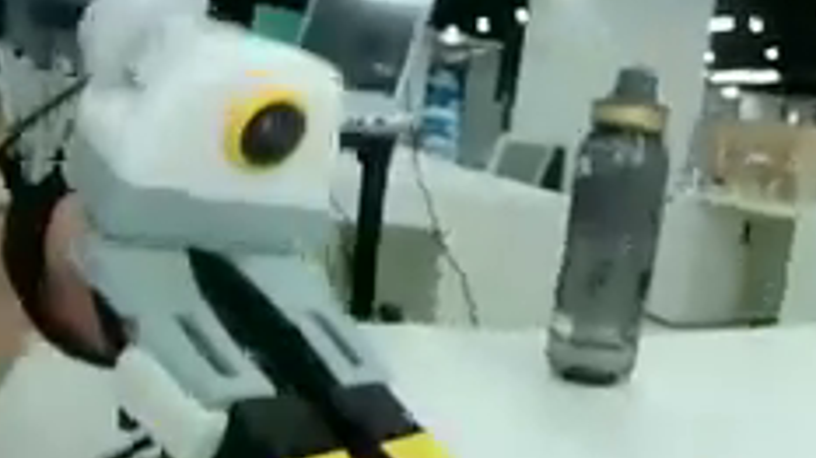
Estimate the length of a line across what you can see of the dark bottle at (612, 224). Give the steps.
Physical size ≈ 7.2 cm
Edge pixels: (567, 218), (661, 232)
Apparent size = sqrt((661 - 567)^2 + (232 - 218)^2) = 95 px
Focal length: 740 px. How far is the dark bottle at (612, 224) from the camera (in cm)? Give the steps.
Depth = focal length * physical size / apparent size = 740 * 7.2 / 95 = 56.1 cm
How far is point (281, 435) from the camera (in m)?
0.160
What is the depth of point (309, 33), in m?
0.994
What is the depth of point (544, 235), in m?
2.428
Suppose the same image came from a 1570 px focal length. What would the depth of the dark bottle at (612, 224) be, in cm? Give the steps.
Depth = focal length * physical size / apparent size = 1570 * 7.2 / 95 = 119.0 cm
